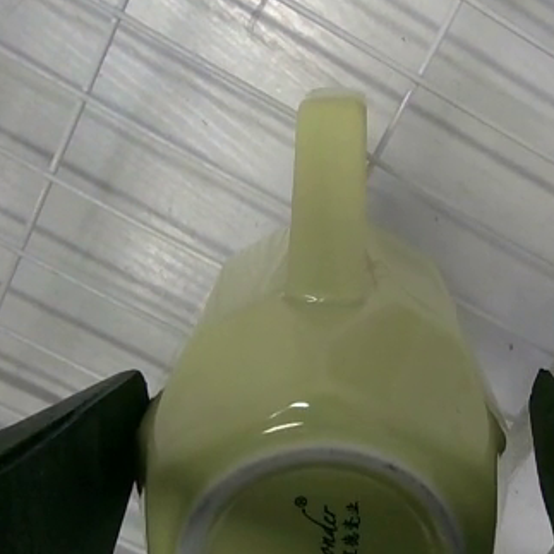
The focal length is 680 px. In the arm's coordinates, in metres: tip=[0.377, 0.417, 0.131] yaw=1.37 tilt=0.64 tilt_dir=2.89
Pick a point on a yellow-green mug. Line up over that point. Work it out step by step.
Yellow-green mug: at (321, 438)
Where the gripper would land: (335, 390)
Error right in the image ≈ -0.002 m
Error up in the image ≈ 0.009 m (measured in the arm's xy plane; from this camera angle, the point appears below the landing spot)
Image right, in the arm's axes = (cos(yaw), sin(yaw)) = (cos(1.37), sin(1.37)) = (0.199, 0.980)
Image up, in the arm's axes = (-sin(yaw), cos(yaw)) = (-0.980, 0.199)
Move = error right × image right + error up × image up = -0.002 × (0.199, 0.980) + 0.009 × (-0.980, 0.199) = (-0.009, 0.000) m
Target = tip + move = (0.377, 0.417) + (-0.009, 0.000) = (0.368, 0.417) m
Length of the move = √((-0.009)² + 0.000²) = 0.009 m
Lined up before moving (within 0.02 m)? 0.009 < 0.02, so yes
